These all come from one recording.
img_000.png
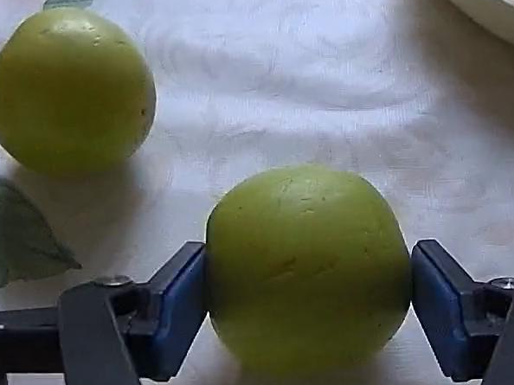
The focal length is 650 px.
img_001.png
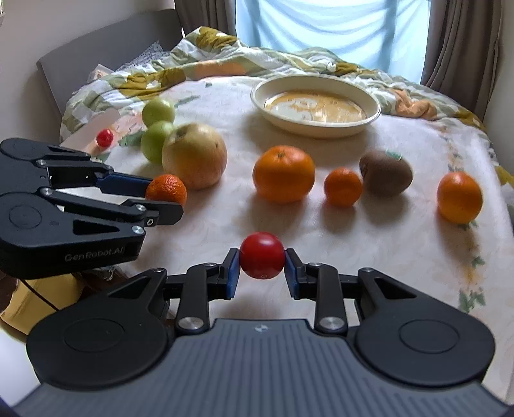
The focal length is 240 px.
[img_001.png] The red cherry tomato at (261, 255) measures 2.6 centimeters across.
